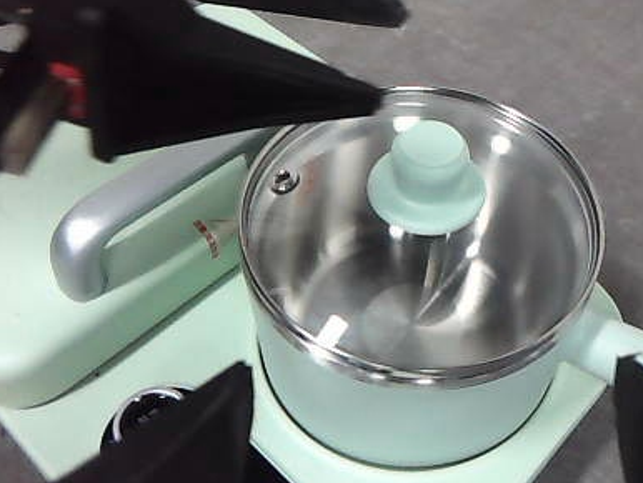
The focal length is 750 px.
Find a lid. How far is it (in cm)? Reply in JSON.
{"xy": [462, 263], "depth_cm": 37.1}
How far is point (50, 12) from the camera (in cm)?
19.3
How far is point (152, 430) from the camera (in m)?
0.096
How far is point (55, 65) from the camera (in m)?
0.201
